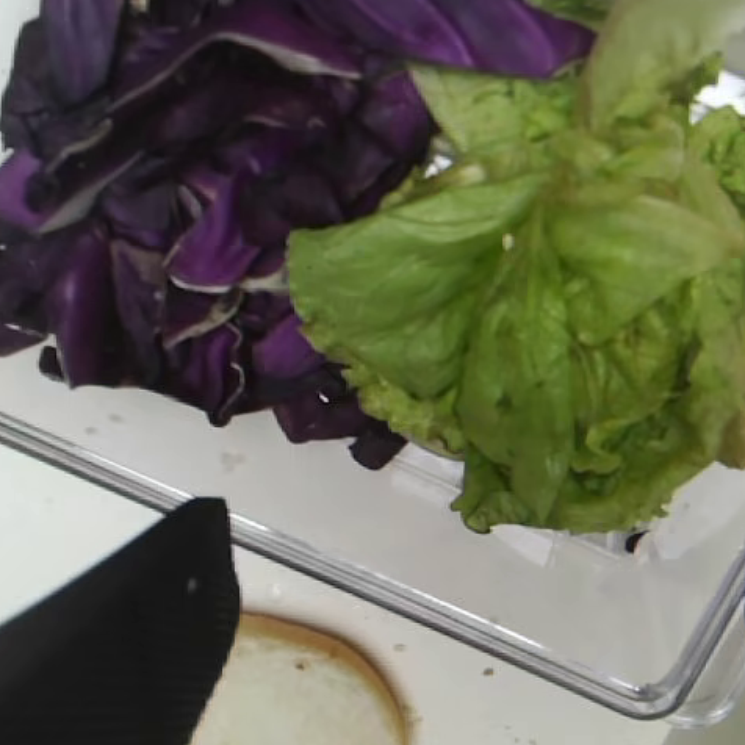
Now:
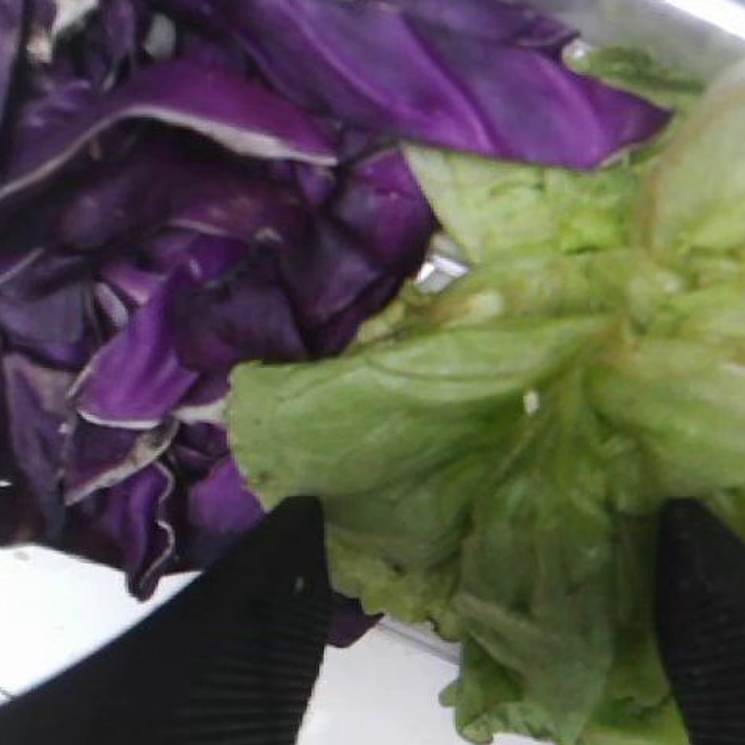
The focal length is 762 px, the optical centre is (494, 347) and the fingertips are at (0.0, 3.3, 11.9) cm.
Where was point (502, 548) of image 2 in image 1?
[489, 357]
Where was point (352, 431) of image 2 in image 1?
[379, 269]
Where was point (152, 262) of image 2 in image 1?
[222, 165]
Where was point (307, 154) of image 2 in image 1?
[338, 70]
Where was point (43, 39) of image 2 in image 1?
out of view
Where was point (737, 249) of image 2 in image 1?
[646, 118]
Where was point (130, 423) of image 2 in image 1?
[209, 288]
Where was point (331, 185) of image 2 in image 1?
[355, 98]
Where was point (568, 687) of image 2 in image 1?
[541, 469]
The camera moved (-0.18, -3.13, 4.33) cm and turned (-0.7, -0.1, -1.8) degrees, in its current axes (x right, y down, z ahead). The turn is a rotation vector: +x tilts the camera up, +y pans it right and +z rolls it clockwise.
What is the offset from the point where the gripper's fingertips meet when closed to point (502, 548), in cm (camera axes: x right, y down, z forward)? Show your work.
Match in image 1: (489, 357)
Lens distortion: small
With the camera's turn undone = (489, 357) rotated by (0.7, 0.1, 1.8) degrees = (490, 348)
Shift in y = 348 − 548 = -200 px
Pixels from centre = 348 − 347 = 1 px
Depth = (focal length × move down − pixels from centre × move ahead) ÷ shift = (762 × (-3.13) − 1 × 4.33) ÷ (-200) = (-2385.06 − 4.33) ÷ (-200) = -2389.39 ÷ (-200) = 11.9 cm
Right of the camera = (x − centre x) × depth ÷ focal length = (502 − 494) × 11.9 ÷ 762 = 0.1 cm
Down from the camera = (y − centre y) × depth ÷ focal length = (548 − 347) × 11.9 ÷ 762 = 3.1 cm
From the fingertips = (right, down, depth) − fingertips = (0.1, 3.1, 11.9) − (0.0, 3.3, 11.9) = (0.1, -0.2, 0.0) cm
If I closed now, would that point be between the fingertips? yes
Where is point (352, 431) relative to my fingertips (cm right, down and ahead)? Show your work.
Match in image 1: (379, 269)
Lens distortion: small
With the camera's turn undone = (379, 269) rotated by (0.7, 0.1, 1.8) degrees = (383, 256)
Shift in y = 256 − 431 = -175 px
Pixels from centre = 256 − 347 = -91 px
Depth = (focal length × move down − pixels from centre × move ahead) ÷ shift = (762 × (-3.13) − (-91) × 4.33) ÷ (-175) = (-2385.06 − (-394.03)) ÷ (-175) = -1991.03 ÷ (-175) = 11.4 cm
Right of the camera = (x − centre x) × depth ÷ focal length = (352 − 494) × 11.4 ÷ 762 = -2.1 cm
Down from the camera = (y − centre y) × depth ÷ focal length = (431 − 347) × 11.4 ÷ 762 = 1.3 cm
From the fingertips = (right, down, depth) − fingertips = (-2.1, 1.3, 11.4) − (0.0, 3.3, 11.9) = (-2.1, -2.0, -0.5) cm
If I closed now, would that point be between the fingertips? no
